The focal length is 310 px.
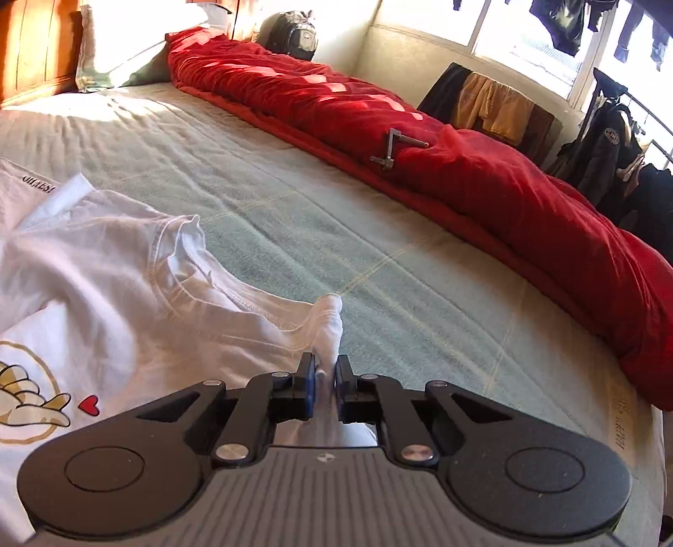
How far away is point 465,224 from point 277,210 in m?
0.288

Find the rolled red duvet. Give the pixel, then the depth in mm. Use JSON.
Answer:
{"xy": [484, 181], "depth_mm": 415}

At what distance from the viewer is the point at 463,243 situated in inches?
17.17

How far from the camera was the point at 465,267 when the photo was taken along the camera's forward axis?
1.258 feet

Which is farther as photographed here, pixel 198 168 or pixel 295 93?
pixel 295 93

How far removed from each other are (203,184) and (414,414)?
1.276 ft

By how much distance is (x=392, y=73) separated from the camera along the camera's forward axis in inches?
75.26

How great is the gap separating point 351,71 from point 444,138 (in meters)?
2.063

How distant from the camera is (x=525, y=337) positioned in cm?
31.3

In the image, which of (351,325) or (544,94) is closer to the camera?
(351,325)

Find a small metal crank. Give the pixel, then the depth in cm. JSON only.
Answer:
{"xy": [390, 149], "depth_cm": 50.1}

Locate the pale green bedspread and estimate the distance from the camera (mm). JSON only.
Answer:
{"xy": [337, 236], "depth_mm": 352}

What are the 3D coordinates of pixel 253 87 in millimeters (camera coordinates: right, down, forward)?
(-174, -484, 628)

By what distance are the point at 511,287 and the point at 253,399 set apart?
16.25 inches

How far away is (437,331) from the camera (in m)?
0.279

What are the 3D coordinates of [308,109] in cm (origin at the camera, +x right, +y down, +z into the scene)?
(-3.4, -36.5, 56.3)

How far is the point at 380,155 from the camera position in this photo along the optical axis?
0.504m

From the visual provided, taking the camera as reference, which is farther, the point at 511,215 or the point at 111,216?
the point at 511,215

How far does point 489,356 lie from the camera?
273mm

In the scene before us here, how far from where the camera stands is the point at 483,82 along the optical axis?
1.126 meters
